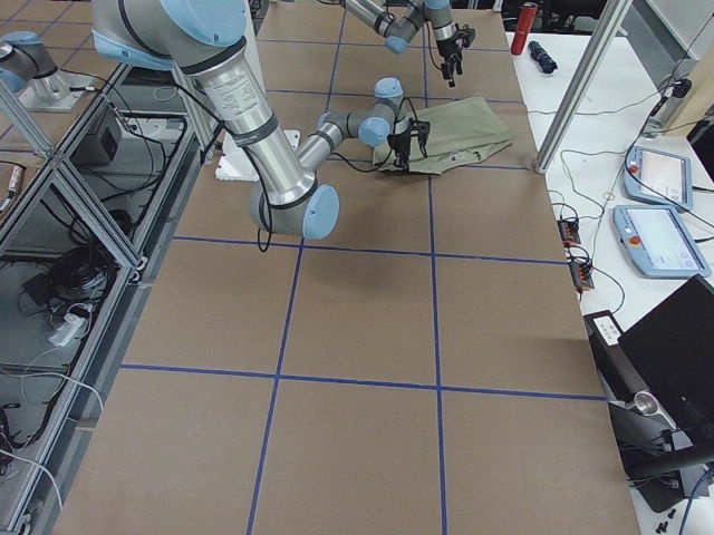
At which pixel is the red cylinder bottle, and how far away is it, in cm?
(527, 18), 195.1 cm
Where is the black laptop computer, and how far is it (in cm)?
(667, 354), 89.1 cm
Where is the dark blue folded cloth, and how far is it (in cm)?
(542, 57), 202.2 cm
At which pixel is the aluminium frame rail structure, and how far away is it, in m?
(84, 216), 1.755 m
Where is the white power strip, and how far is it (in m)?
(65, 332), 1.856 m
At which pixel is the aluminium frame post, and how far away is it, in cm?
(613, 19), 102.1 cm
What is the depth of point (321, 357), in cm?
105.6
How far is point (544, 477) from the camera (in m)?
0.897
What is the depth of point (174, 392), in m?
1.002
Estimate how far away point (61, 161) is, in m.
1.580
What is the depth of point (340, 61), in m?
1.864
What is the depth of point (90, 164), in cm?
247.7
